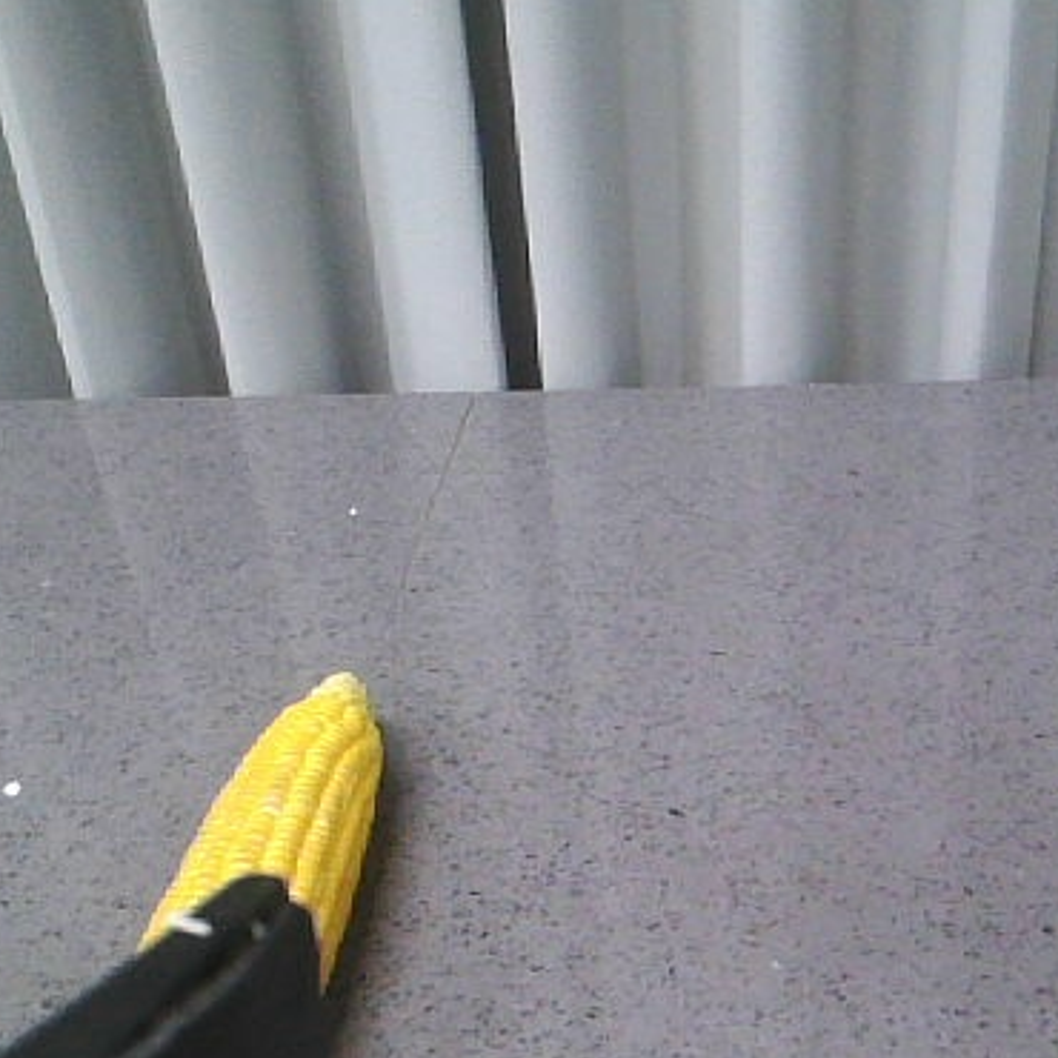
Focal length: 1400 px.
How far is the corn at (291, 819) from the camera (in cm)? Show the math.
True size ≈ 4.4 cm
Endpoints: (217, 802), (367, 837)
Apparent size = √((367 − 217)² + (837 − 802)²) = 154 px
Distance from the camera = focal length × true size ÷ apparent size = 1400 × 4.4 ÷ 154 = 40.0 cm
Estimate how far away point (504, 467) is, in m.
0.701
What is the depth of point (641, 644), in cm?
56.0
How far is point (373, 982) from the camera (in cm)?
41.1
